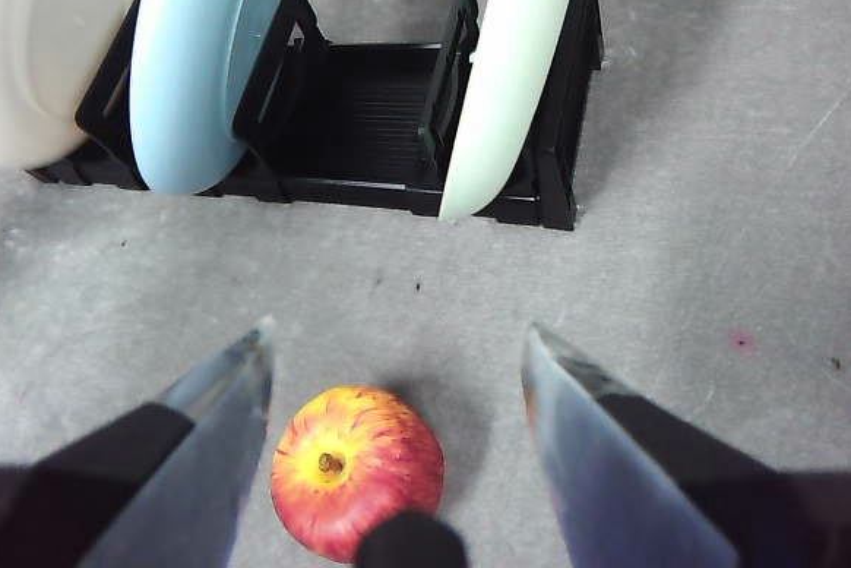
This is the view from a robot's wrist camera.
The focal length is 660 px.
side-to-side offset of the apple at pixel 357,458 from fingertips Roughly 17 mm left.
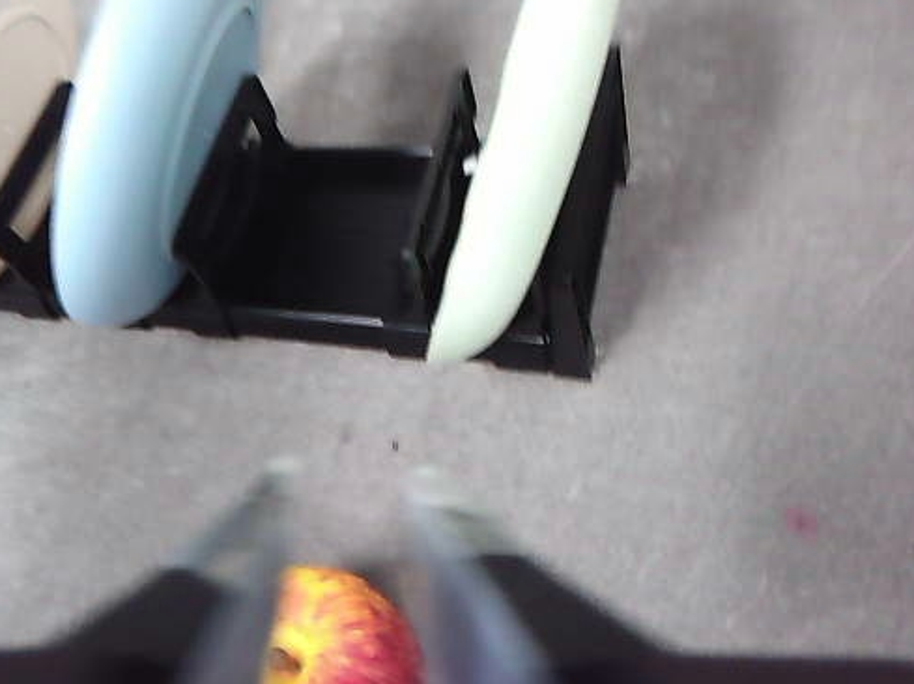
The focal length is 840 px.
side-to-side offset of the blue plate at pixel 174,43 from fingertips Roughly 63 mm left.
